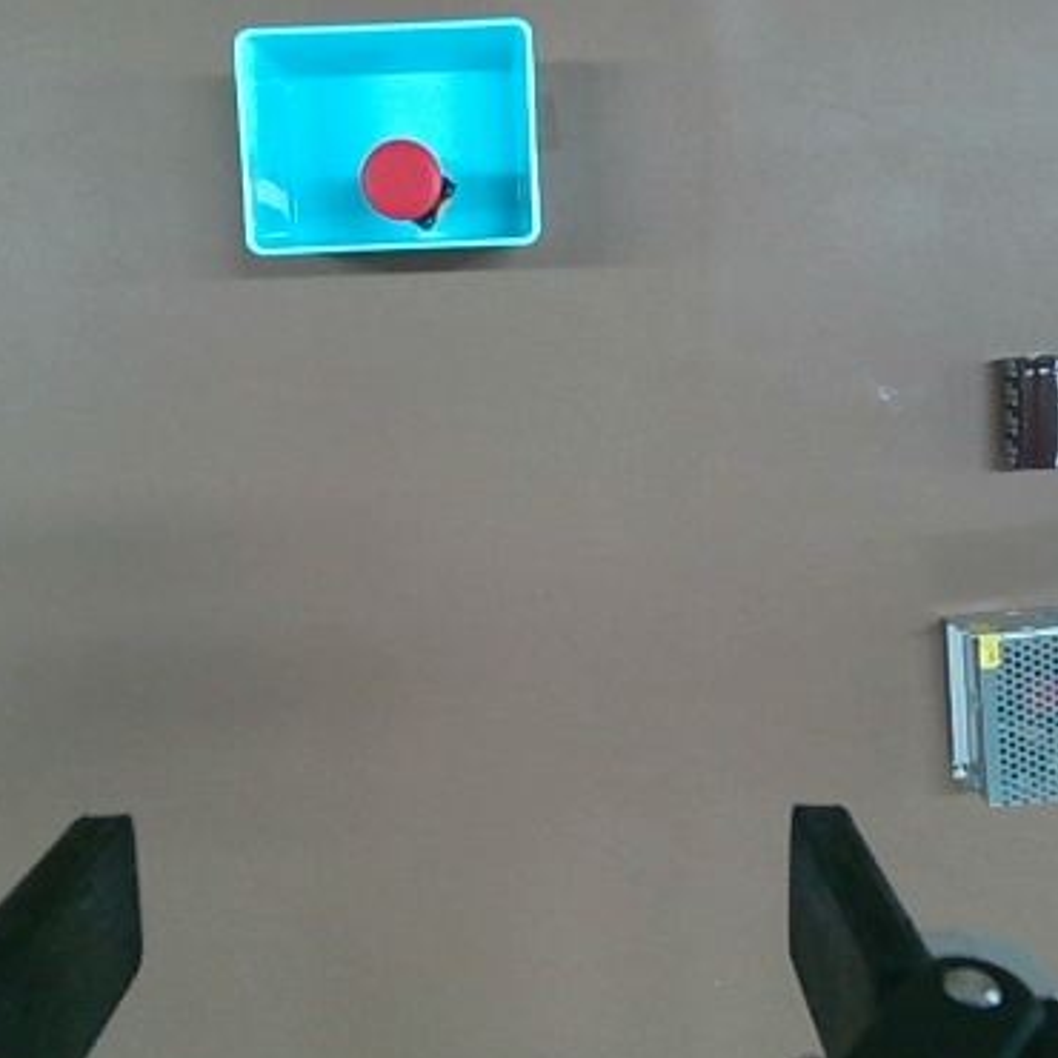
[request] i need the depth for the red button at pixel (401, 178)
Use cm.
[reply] ~53.5 centimetres
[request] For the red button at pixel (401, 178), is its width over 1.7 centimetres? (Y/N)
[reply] Y
